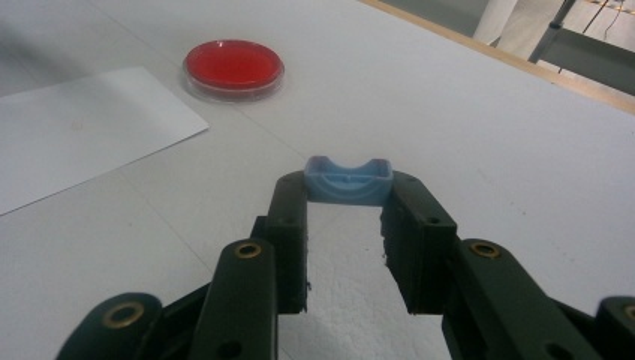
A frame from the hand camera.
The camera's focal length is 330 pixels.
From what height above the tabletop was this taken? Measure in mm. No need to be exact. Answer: ~145 mm
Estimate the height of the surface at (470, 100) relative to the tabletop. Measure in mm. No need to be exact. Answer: ~0 mm
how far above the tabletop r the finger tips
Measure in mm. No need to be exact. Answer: ~61 mm
